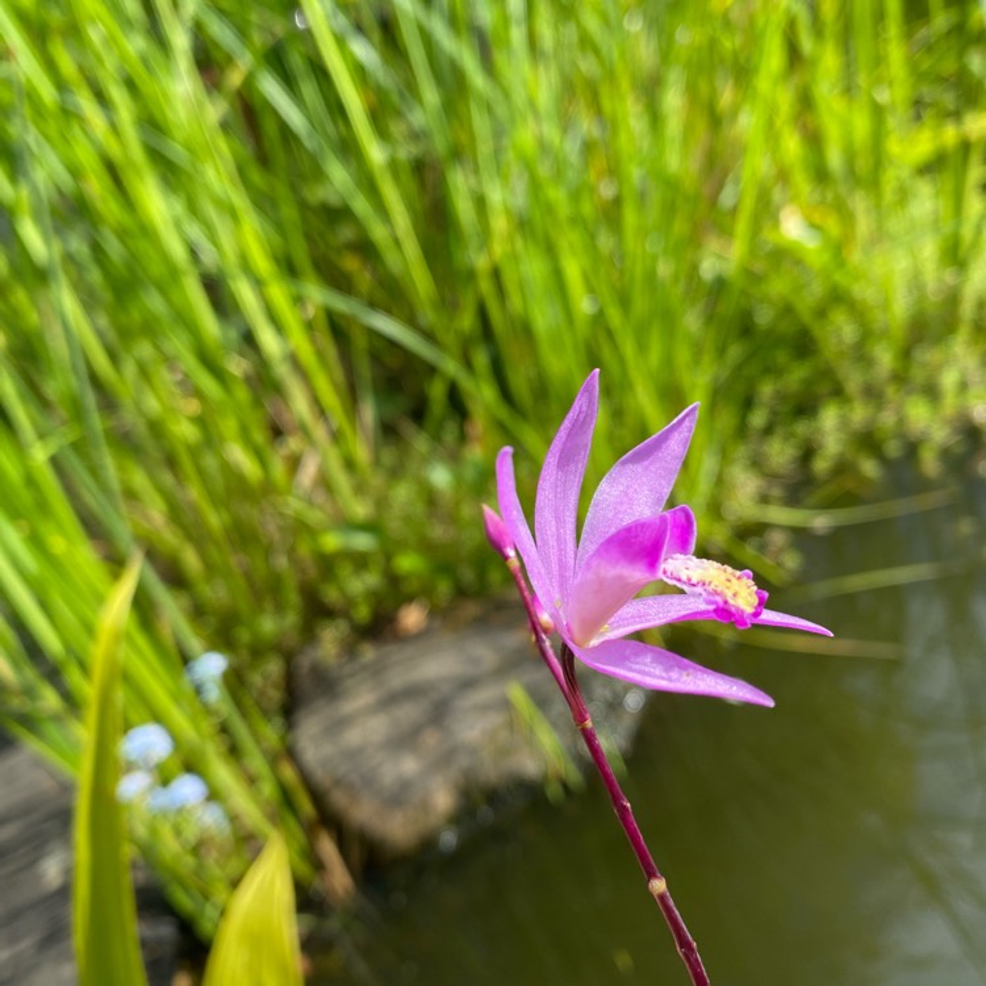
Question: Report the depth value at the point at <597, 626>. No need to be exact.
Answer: Depth: 181 mm.

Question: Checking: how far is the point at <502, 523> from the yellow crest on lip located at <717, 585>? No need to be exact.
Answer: Just about 30 mm.

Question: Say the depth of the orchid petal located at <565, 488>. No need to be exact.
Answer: That's 191 mm.

